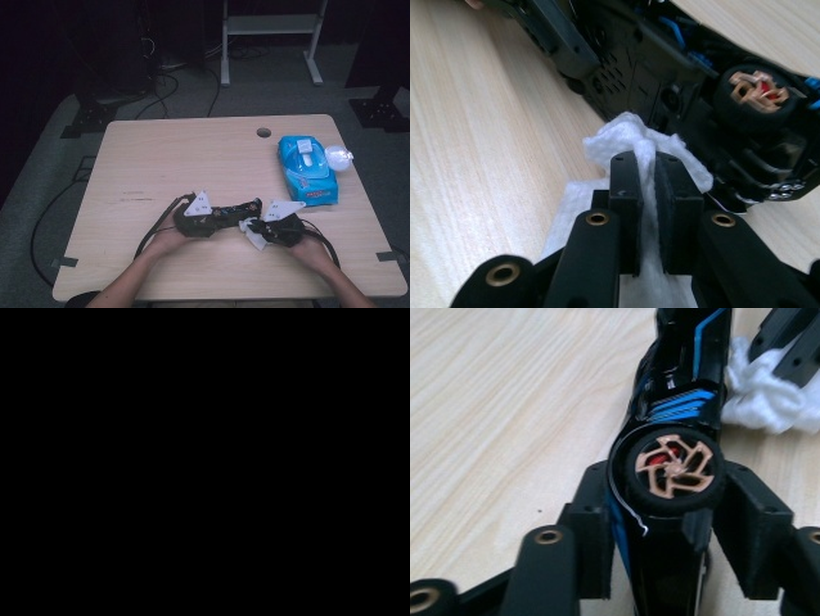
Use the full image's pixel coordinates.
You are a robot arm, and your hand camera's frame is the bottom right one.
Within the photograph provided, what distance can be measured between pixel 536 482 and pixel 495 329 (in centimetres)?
15.8

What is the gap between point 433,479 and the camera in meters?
0.17

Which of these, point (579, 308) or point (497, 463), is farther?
point (579, 308)

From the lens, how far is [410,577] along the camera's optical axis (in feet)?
0.44

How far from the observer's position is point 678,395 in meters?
0.09

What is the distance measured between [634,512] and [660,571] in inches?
0.62

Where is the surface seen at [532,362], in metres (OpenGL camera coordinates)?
(-0.055, 0.067, -0.216)

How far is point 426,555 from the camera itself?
0.458 ft

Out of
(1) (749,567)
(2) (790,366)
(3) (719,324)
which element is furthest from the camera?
(2) (790,366)

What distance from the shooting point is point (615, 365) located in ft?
0.66

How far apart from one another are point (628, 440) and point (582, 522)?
0.03m

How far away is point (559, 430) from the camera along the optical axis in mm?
173

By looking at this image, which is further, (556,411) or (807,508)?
(556,411)

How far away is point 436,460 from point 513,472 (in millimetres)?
46

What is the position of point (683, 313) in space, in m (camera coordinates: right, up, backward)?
(0.021, 0.046, -0.095)

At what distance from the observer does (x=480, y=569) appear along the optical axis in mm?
132

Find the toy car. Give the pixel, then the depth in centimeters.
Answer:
(678, 399), 9.3 centimeters

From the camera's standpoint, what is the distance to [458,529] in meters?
0.14
